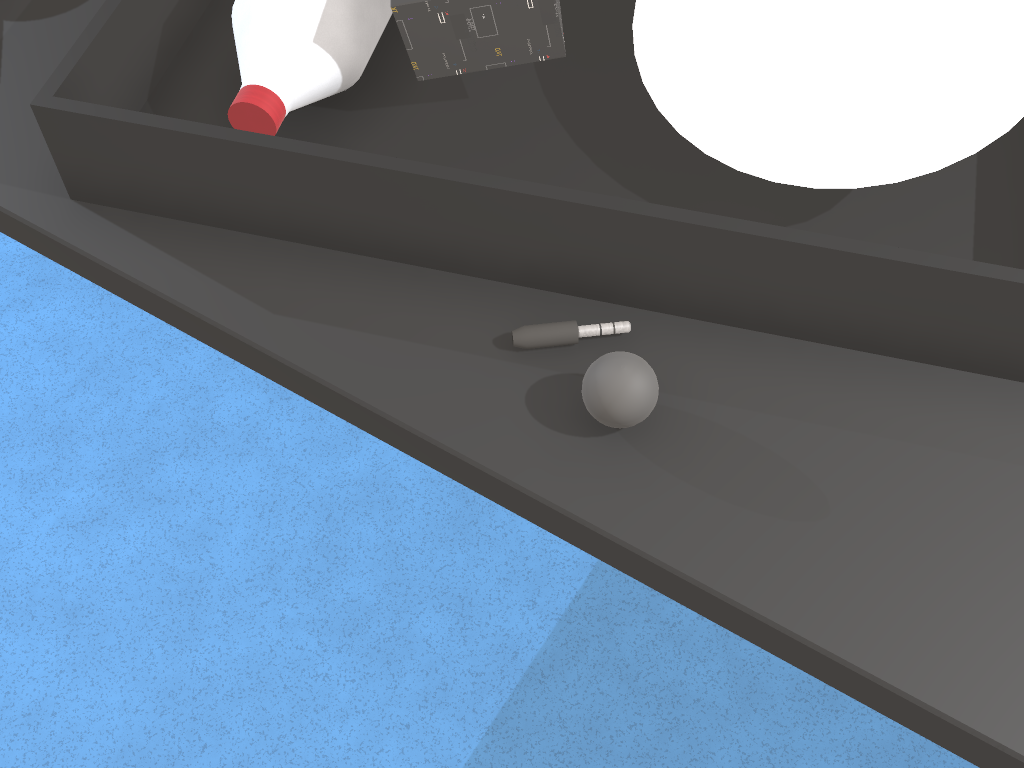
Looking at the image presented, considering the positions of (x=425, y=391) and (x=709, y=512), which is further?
(x=425, y=391)

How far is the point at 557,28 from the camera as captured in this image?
0.691 m

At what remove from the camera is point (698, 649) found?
1238 millimetres

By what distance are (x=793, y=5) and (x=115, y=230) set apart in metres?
0.429

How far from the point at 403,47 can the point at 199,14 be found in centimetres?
14.7

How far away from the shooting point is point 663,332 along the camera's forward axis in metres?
0.667

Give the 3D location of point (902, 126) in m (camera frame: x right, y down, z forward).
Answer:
(0.217, -0.143, 0.664)

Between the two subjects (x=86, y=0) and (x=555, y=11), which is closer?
(x=555, y=11)

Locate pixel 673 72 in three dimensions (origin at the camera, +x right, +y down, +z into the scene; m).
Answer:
(0.096, -0.186, 0.711)

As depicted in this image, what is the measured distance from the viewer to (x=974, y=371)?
648 millimetres

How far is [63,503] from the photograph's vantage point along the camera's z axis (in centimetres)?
134.5

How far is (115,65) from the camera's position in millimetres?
732

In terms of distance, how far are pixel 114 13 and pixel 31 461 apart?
794 millimetres

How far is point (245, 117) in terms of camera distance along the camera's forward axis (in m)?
0.698

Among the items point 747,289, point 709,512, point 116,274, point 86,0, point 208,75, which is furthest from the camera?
point 86,0

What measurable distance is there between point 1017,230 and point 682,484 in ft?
0.897

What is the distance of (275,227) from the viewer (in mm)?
701
